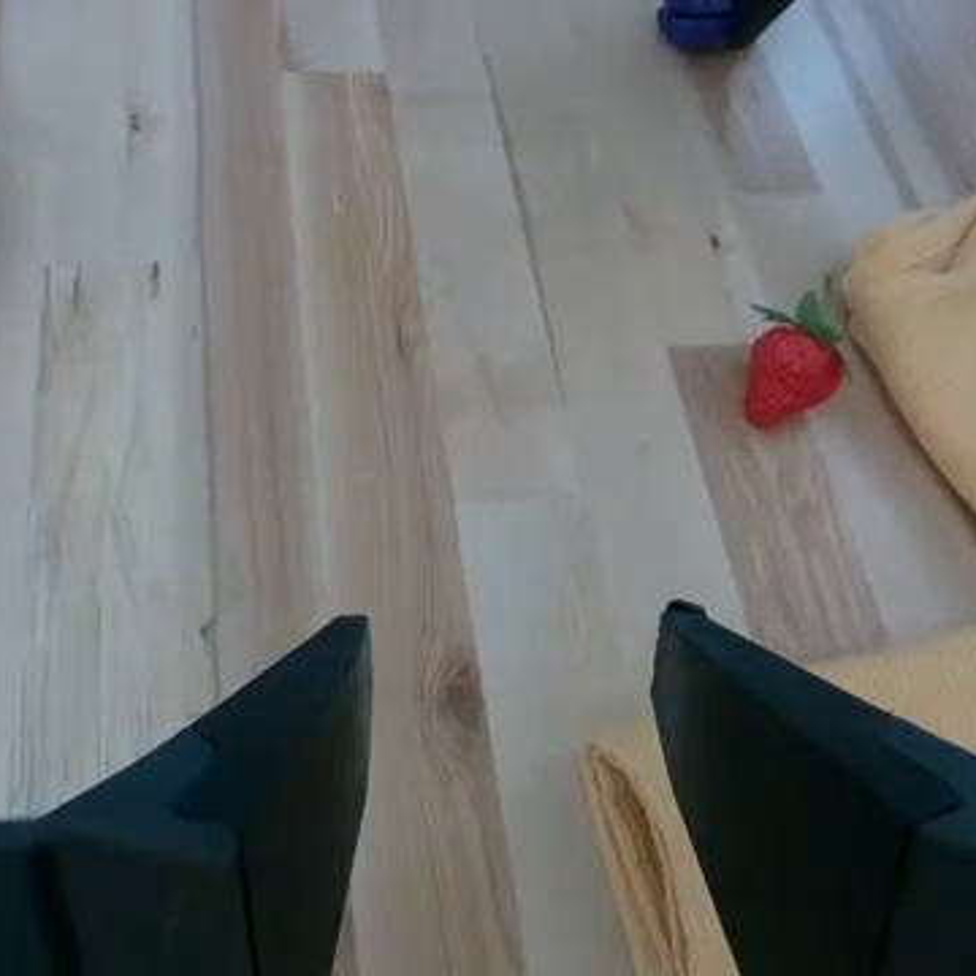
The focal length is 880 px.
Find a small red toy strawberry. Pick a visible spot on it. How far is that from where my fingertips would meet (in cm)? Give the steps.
Where the fingertips would meet: at (507, 651), depth ≈ 11.0 cm
Small red toy strawberry: at (793, 356), depth ≈ 29.3 cm
Ahead = object depth - fingertip depth = 29.3 - 11.0 = 18.3 cm
Right of the fingertips ≈ 11.3 cm
Down from the fingertips ≈ -6.6 cm
Straight-line distance = √(ahead² + right² + down²) = √(18.3² + 11.3² + (-6.6)²) = 22.5 cm
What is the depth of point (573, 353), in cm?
31.6
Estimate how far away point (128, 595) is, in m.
0.260
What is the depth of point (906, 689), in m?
0.259
